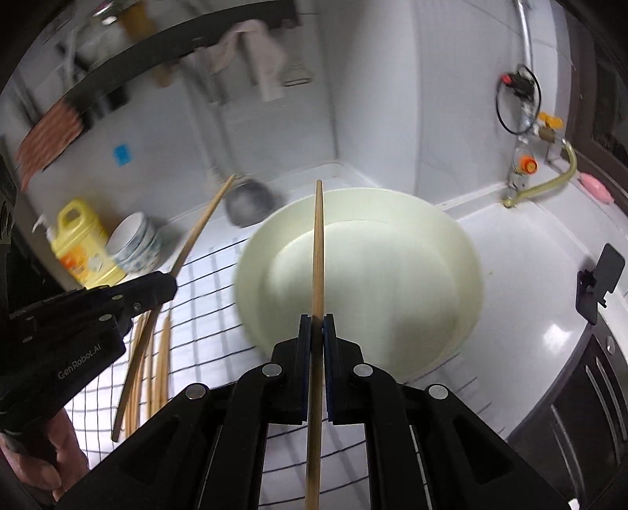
Measured from the camera, the spot at (387, 354) is 9 in away.
The photo places the spot at (215, 158) at a depth of 17 in.
Between the spot at (238, 463) and the spot at (459, 278), the object deeper in the scene is the spot at (459, 278).
Comparing the spot at (484, 321) and the spot at (358, 143), the smaller distance from the camera belongs to the spot at (484, 321).
The 3D distance between the spot at (387, 354) and the spot at (459, 278) comes to 5 in.
The camera depth at the spot at (512, 205) is 15 in.
